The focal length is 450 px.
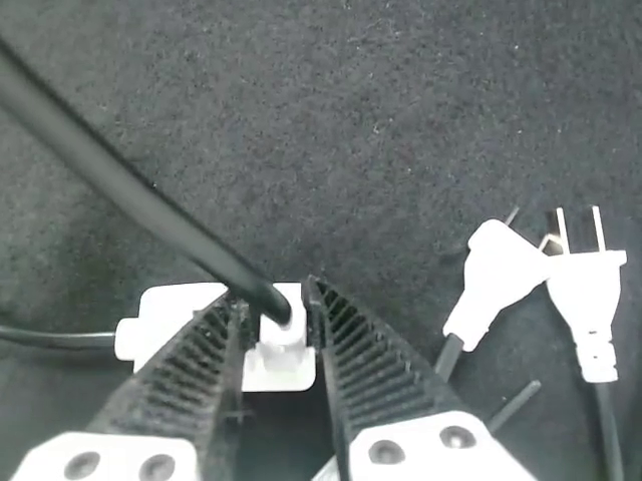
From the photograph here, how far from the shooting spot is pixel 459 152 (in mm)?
146

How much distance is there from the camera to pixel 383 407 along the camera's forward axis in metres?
0.086

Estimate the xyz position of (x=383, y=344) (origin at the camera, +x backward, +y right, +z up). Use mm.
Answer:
(-101, 15, -25)

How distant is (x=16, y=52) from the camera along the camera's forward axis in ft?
0.498

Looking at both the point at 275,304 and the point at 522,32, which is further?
the point at 522,32

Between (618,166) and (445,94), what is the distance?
0.194ft

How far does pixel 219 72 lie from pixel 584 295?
0.429ft

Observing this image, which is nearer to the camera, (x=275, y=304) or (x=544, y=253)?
(x=275, y=304)

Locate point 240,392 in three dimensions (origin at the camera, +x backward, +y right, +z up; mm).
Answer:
(-102, -17, -35)

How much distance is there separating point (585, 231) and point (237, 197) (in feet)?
0.358

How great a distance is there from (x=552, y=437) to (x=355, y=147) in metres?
0.105

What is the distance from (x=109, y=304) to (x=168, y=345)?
0.050 meters

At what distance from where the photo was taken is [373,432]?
0.078 meters

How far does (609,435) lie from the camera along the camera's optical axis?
13.1 cm

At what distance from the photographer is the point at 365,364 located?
96 millimetres

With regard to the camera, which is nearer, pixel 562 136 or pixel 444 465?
pixel 444 465

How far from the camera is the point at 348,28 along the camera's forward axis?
15.2cm

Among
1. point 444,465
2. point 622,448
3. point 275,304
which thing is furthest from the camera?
point 622,448

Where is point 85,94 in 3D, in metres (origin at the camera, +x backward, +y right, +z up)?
(-0.150, -0.075, 0.045)

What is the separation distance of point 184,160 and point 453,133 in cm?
8.7

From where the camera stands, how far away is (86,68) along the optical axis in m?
0.151

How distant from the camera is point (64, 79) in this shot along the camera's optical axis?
15.0cm

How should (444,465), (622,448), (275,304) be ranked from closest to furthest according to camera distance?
(444,465) → (275,304) → (622,448)
